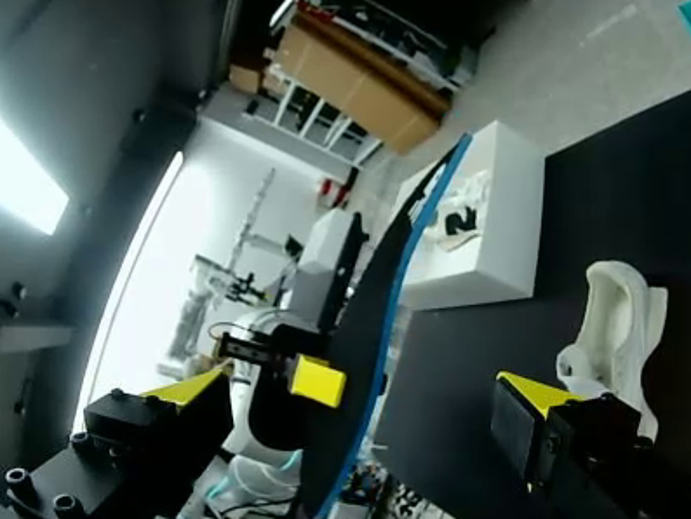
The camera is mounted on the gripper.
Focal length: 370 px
Q: Tell me the distance from the camera to the spot at (x=345, y=232). In m, please.
A: 1.86 meters.
Q: camera to the spot at (x=110, y=251) longer than camera to the spot at (x=543, y=53)? Answer yes or no.
A: Yes.
Q: Which is the more distant of the spot at (x=122, y=347) and the spot at (x=314, y=202)?
A: The spot at (x=314, y=202).
